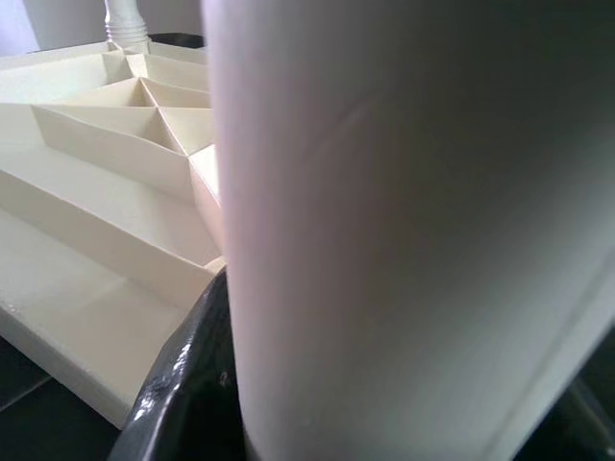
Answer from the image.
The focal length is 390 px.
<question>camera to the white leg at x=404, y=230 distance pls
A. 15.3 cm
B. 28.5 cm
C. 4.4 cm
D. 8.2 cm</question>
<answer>C</answer>
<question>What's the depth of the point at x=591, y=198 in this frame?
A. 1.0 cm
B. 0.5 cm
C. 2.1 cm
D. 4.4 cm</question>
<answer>D</answer>
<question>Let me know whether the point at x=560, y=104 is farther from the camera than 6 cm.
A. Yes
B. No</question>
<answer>B</answer>
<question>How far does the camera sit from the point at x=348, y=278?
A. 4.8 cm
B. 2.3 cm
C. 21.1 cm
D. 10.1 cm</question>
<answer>A</answer>
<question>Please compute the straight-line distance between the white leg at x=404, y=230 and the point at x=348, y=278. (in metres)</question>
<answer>0.009 m</answer>
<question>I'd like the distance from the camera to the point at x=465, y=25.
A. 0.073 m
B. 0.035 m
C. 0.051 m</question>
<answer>B</answer>
